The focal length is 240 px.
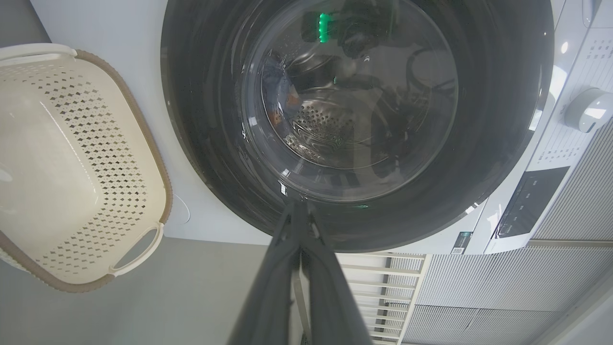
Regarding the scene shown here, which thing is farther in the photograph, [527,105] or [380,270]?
[380,270]

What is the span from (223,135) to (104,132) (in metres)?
0.213

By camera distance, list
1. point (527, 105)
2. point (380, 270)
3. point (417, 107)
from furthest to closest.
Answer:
point (380, 270), point (417, 107), point (527, 105)

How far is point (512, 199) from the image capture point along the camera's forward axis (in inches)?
14.54

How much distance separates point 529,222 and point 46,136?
0.820 meters

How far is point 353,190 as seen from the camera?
39.3 cm

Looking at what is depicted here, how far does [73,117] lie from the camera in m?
0.363

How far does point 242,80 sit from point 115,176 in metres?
0.307

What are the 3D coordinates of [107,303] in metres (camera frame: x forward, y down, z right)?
(0.442, 0.271, -0.393)

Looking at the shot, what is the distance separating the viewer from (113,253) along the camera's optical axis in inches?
13.76

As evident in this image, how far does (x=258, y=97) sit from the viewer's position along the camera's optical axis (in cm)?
34.6

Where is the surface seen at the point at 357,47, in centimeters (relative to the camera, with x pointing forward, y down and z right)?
(30.8, -15.6, 6.7)

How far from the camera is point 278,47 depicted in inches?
12.42

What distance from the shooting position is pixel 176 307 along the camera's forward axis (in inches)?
24.71

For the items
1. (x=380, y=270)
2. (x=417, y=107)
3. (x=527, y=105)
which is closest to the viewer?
(x=527, y=105)

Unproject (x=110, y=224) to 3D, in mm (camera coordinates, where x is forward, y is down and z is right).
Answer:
(401, 103, -344)

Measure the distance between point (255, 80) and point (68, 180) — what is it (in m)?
0.368

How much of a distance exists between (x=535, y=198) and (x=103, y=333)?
2.681ft

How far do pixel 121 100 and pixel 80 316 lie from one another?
0.389m

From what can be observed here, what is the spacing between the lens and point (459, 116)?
28.7 cm

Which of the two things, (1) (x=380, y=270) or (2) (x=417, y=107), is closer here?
(2) (x=417, y=107)

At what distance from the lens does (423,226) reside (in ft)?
1.177

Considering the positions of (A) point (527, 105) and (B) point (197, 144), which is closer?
(A) point (527, 105)
